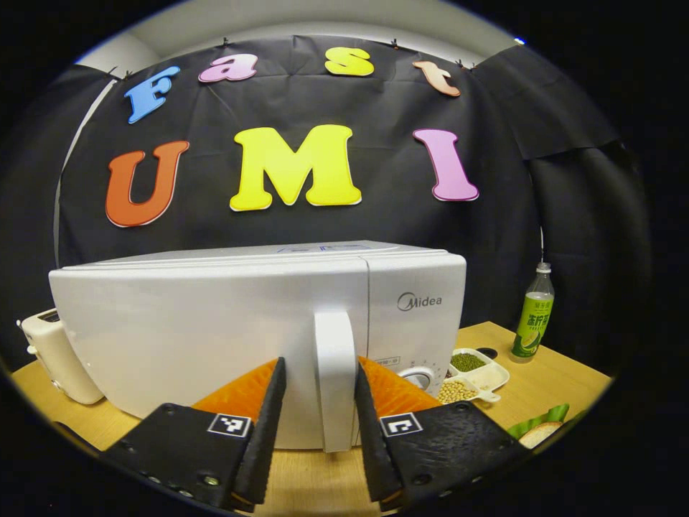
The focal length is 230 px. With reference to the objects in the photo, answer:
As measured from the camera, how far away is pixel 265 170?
1.781 feet

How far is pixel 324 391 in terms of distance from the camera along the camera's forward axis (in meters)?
0.108

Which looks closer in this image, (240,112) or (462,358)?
(462,358)

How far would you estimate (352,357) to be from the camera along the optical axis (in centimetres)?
11.0

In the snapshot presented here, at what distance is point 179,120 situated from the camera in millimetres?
454

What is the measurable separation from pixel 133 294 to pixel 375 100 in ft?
2.709

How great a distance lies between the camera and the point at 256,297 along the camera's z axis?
120mm

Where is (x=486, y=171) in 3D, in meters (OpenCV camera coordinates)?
(0.474, -0.319, 0.602)

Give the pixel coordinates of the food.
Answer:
[539, 429]

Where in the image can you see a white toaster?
[57,356]

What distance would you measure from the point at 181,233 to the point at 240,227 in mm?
170

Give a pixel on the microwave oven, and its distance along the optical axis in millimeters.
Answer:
[207, 337], 117 millimeters

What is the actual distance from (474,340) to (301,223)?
1.708 feet

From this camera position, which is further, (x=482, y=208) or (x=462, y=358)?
(x=482, y=208)

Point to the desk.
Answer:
[552, 373]

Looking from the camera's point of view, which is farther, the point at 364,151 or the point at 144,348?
the point at 364,151

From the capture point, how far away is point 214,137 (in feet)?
1.629

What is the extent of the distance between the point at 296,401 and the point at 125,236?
2.256 ft

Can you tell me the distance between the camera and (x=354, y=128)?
1.917 feet

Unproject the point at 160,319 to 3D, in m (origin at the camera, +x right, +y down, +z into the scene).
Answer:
(-0.120, 0.046, 0.111)

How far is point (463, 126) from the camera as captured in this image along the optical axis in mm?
572
